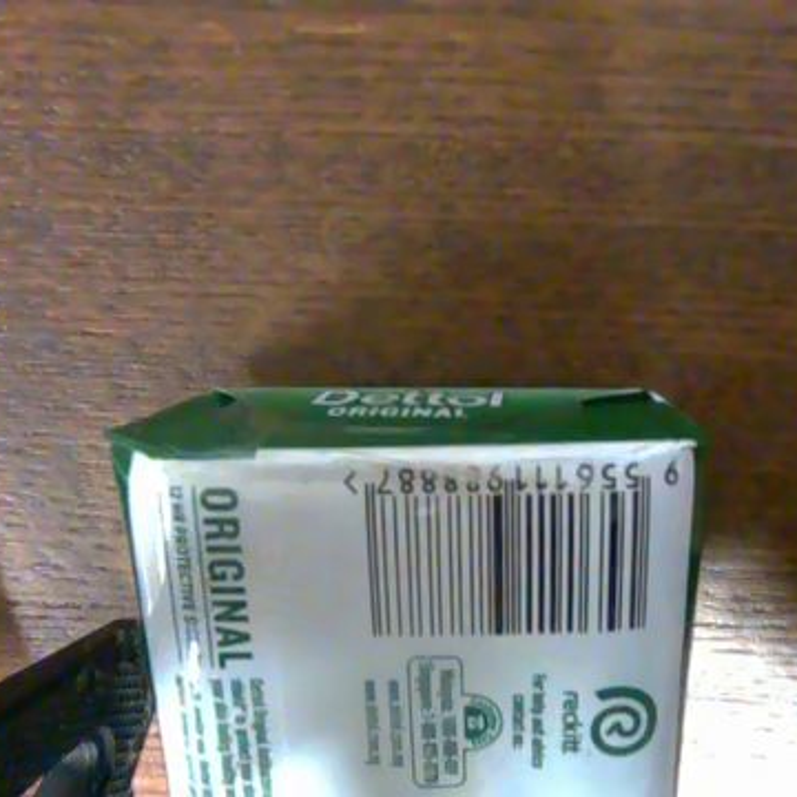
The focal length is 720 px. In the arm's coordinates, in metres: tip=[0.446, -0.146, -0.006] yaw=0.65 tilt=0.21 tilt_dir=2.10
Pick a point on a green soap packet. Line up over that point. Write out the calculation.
Green soap packet: at (426, 576)
Spot straight below the gripper: (494, 659)
Gap right in the picture ≈ -0.007 m
Gap up in the picture ≈ 0.024 m
Picture right, in the arm's axes = (cos(yaw), sin(yaw)) = (cos(0.65), sin(0.65)) = (0.796, 0.605)
Picture up, in the arm's axes = (-sin(yaw), cos(yaw)) = (-0.605, 0.796)
Move = gap right * picture right + gap up * picture up = -0.007 * (0.796, 0.605) + 0.024 * (-0.605, 0.796) = (-0.020, 0.015) m
Goal = tip + move = (0.446, -0.146) + (-0.020, 0.015) = (0.426, -0.131) m
Distance to move = sqrt((-0.020)^2 + 0.015^2) = 0.025 m
Lined up before moving (within 0.02 m)? 0.025 >= 0.02, so no
